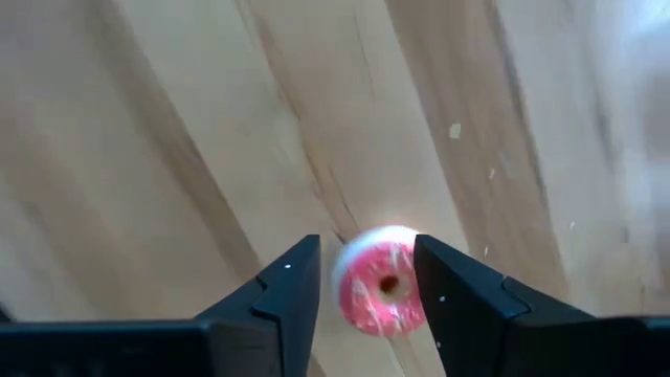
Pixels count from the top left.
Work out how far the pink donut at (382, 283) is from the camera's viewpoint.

13.9 cm, roughly.

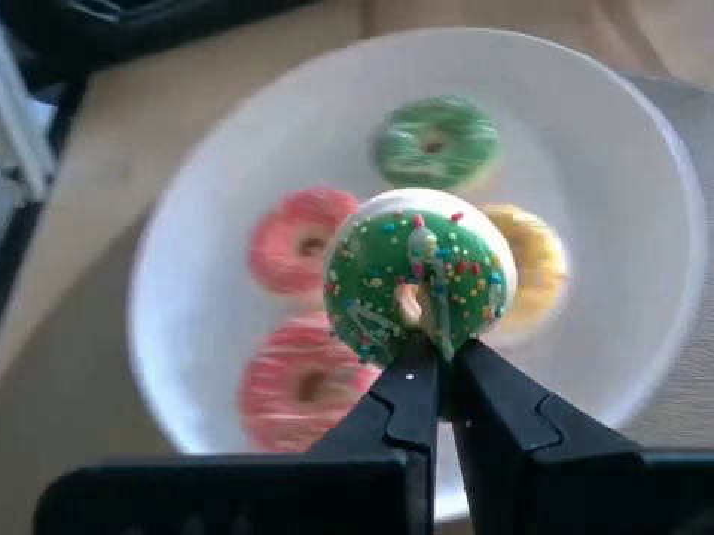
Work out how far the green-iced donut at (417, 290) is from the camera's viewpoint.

10.0 cm, roughly.

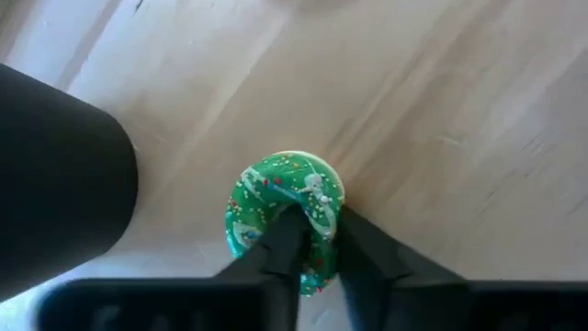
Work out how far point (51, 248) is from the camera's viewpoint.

10.7 cm, roughly.

